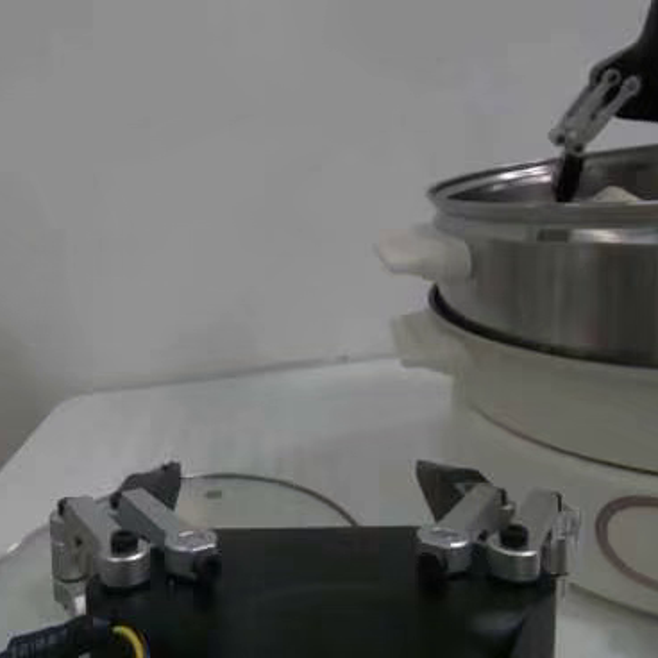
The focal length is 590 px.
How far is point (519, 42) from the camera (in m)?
0.598
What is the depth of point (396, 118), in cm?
62.7
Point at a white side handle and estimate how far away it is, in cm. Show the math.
Pixel: (421, 253)
Opposite edges: (378, 253), (471, 253)
Span in pixels = 471 − 378 = 93 px
Actual span ≈ 5.4 cm
Depth = focal length × actual span ÷ span in pixels = 590 × 5.4 ÷ 93 = 34.3 cm
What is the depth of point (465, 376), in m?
0.346
